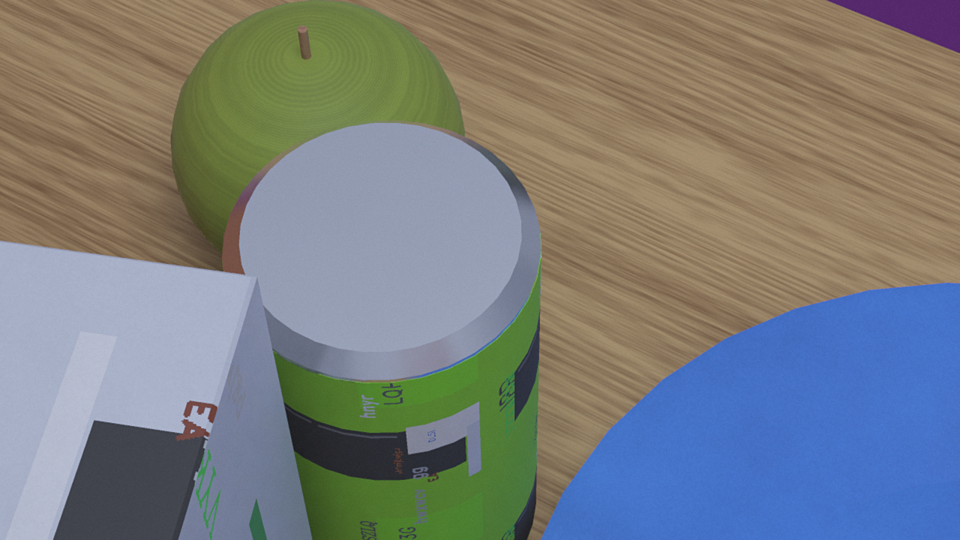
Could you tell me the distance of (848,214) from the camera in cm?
51.9

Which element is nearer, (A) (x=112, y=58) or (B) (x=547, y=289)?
(B) (x=547, y=289)

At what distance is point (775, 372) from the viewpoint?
0.47m

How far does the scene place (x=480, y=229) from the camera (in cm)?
36.7

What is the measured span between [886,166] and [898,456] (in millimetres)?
102

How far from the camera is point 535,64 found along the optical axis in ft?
1.81

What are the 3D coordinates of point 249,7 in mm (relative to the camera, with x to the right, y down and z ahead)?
(-73, -84, 569)

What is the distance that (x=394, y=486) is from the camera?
388mm

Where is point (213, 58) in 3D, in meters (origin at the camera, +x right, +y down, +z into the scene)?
(-0.070, -0.055, 0.469)

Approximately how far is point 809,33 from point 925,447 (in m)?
0.15

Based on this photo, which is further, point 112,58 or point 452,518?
point 112,58

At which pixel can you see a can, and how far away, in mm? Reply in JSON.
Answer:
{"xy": [400, 328], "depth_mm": 353}

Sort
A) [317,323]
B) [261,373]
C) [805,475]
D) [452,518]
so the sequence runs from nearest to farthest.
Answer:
[261,373]
[317,323]
[452,518]
[805,475]

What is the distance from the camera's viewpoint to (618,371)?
0.49 metres

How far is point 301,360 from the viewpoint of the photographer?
0.35 m

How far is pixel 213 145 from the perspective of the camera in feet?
1.50

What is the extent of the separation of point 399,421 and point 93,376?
82mm

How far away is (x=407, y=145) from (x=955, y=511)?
182 millimetres
